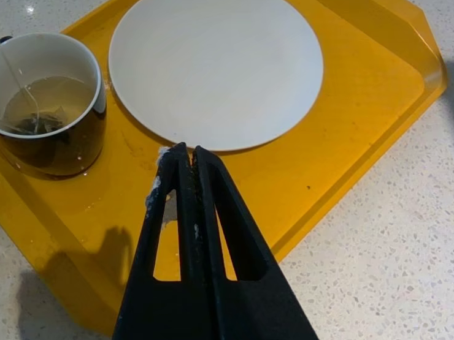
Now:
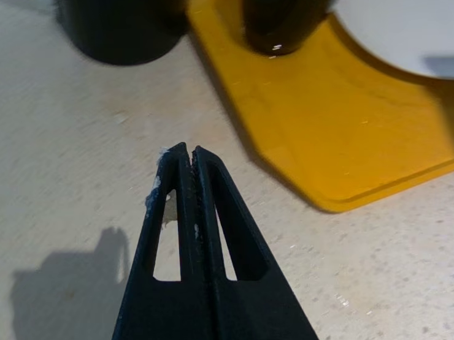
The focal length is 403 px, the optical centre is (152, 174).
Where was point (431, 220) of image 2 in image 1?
[391, 240]
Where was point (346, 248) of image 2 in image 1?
[303, 274]
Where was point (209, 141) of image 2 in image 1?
hidden
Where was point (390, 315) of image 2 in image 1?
out of view
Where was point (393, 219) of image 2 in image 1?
[352, 241]
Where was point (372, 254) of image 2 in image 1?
[330, 279]
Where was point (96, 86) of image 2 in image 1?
hidden
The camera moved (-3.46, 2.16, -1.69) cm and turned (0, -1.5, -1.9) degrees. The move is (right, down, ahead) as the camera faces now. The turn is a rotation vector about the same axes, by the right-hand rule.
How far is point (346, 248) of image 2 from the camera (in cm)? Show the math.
Match in image 1: (303, 274)
Lens distortion: small
Corrected for the turn = (303, 274) rotated by (0, 1.5, 1.9) degrees = (312, 280)
Shift in x = 312 - 346 = -34 px
Pixels from centre = 312 - 152 = 160 px
Depth = (focal length × move right - pixels from centre × move ahead) / shift = (403 × (-3.46) - 160 × (-1.69)) / (-34) = (-1394.38 - (-270.4)) / (-34) = -1123.98 / (-34) = 33.1 cm
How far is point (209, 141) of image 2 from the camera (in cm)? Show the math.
Match in image 1: hidden, so can't triangulate
Estimated depth ≈ 36.4 cm
